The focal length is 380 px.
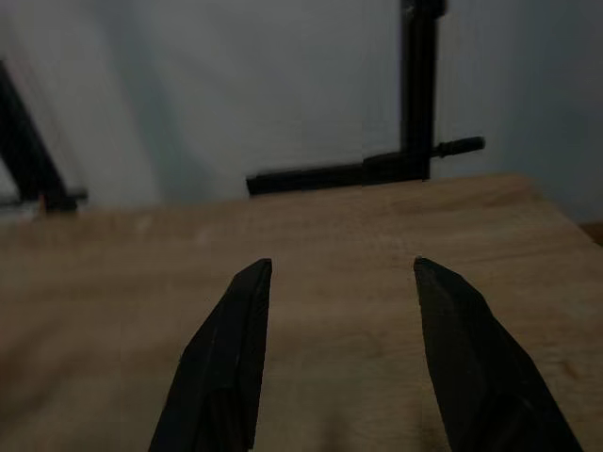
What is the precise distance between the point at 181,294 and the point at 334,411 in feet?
0.555

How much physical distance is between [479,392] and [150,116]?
0.992m

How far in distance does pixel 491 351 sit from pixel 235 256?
307 mm

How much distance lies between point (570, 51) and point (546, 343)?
816 mm

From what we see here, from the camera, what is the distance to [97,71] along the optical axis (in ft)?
2.867

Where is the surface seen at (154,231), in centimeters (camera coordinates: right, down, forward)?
(-16.2, 1.2, 42.2)

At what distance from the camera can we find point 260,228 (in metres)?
0.397

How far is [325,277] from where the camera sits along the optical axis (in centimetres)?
31.9

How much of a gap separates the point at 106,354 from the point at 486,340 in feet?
0.931

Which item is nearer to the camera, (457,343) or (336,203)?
(457,343)

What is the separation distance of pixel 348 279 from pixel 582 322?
0.160 m

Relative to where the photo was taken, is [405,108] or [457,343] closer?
[457,343]

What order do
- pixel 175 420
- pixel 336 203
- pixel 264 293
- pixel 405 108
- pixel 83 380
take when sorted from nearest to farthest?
pixel 175 420
pixel 264 293
pixel 83 380
pixel 336 203
pixel 405 108

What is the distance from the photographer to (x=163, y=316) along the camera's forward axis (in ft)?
1.002

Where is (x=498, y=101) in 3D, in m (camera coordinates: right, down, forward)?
(0.446, -0.270, 0.856)

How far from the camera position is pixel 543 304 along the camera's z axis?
10.35 inches

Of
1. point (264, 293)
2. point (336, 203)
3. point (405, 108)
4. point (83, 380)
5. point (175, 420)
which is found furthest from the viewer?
point (405, 108)

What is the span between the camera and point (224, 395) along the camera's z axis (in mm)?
66

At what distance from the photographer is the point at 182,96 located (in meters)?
0.901

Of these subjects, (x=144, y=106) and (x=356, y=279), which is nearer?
(x=356, y=279)

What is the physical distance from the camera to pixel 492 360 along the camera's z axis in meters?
0.070

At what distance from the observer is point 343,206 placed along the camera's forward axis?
41.0 cm

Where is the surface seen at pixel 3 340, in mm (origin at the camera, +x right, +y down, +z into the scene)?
(-242, 97, 308)
